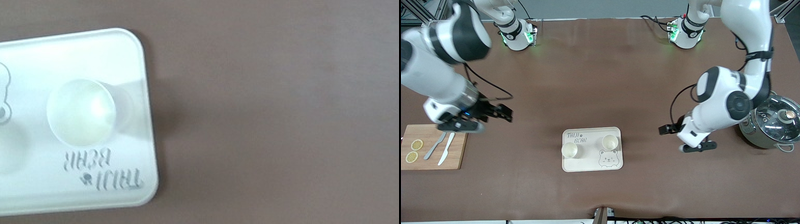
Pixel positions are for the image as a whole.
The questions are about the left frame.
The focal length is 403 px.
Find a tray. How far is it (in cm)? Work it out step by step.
Position in the image: (33, 57)
Edge pixels: (19, 40), (36, 213)
Span in pixels = sqrt((36 - 19)^2 + (213 - 40)^2) = 174 px
Actual span: about 22.6 cm
Depth = focal length * actual span / span in pixels = 403 * 22.6 / 174 = 52.3 cm
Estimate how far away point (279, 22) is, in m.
0.482
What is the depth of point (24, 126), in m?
0.521
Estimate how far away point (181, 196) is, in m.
0.506
